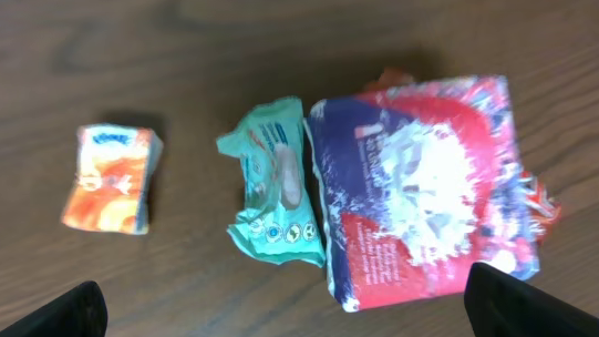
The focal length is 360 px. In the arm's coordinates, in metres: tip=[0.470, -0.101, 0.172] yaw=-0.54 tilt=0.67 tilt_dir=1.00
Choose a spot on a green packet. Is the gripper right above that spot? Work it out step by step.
Green packet: pixel (274, 234)
Spot straight below the gripper: (267, 278)
Error right in the image ≈ 0.003 m
Error up in the image ≈ 0.030 m
Image right, in the arm's axes = (cos(yaw), sin(yaw)) = (cos(-0.54), sin(-0.54)) = (0.858, -0.514)
Image up, in the arm's axes = (-sin(yaw), cos(yaw)) = (0.514, 0.858)
Move = error right × image right + error up × image up = 0.003 × (0.858, -0.514) + 0.030 × (0.514, 0.858) = (0.018, 0.024) m
Target = tip + move = (0.470, -0.101) + (0.018, 0.024) = (0.488, -0.077) m
Distance to move = √(0.018² + 0.024²) = 0.030 m
Lined up (within 0.02 m)? 0.030 ≥ 0.02, so no
